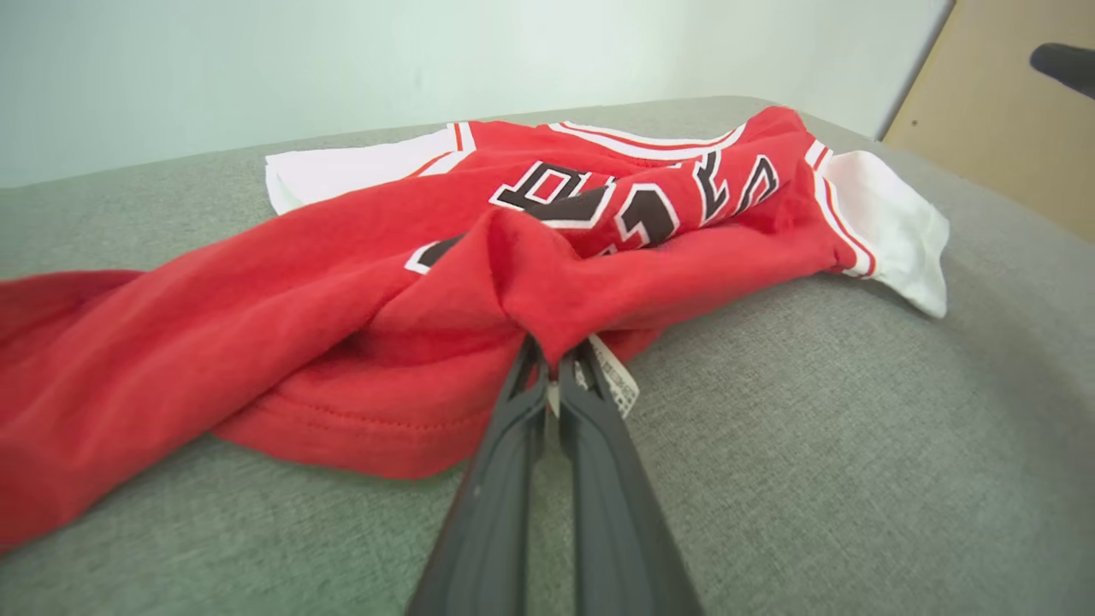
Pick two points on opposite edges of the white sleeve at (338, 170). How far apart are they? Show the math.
True size: about 11.8 cm
Endpoints: (266, 186), (462, 145)
Size in pixels = sqrt((462 - 266)^2 + (186 - 145)^2) = 200 px
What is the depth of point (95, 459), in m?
0.10
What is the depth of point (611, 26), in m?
0.55
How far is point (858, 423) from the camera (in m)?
0.16
